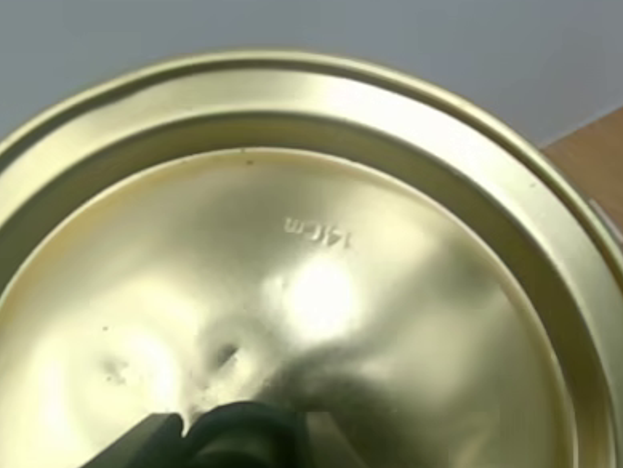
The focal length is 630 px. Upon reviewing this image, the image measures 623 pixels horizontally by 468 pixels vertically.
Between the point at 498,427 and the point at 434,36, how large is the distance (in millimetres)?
269

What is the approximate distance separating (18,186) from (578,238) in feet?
0.400

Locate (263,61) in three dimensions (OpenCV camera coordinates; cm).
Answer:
(-1.0, -3.7, 13.7)

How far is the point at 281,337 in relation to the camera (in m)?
0.138

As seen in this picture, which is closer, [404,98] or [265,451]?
[265,451]

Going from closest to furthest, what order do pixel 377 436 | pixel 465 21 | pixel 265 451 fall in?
pixel 265 451
pixel 377 436
pixel 465 21

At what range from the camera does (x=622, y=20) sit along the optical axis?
417 mm

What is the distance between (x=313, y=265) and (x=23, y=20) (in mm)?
183

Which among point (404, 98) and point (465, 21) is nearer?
point (404, 98)

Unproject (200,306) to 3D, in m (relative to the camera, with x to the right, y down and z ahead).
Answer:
(-0.025, 0.017, 0.140)

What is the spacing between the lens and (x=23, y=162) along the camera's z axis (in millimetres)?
140

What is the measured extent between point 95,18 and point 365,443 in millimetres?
213

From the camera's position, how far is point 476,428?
133 mm

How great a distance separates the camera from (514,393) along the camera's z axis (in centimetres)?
13.4

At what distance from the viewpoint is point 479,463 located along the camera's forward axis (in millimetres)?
131

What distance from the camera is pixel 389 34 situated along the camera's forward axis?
33.9 cm

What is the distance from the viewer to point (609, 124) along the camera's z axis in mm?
476

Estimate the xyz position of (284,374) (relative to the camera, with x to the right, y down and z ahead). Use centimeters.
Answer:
(-0.6, 3.1, 13.6)

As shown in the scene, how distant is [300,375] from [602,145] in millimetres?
406

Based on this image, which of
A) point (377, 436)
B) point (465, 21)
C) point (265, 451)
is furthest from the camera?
point (465, 21)

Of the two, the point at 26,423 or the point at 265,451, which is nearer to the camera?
the point at 265,451

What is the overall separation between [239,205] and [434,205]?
0.044 meters

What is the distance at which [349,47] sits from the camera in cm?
33.3
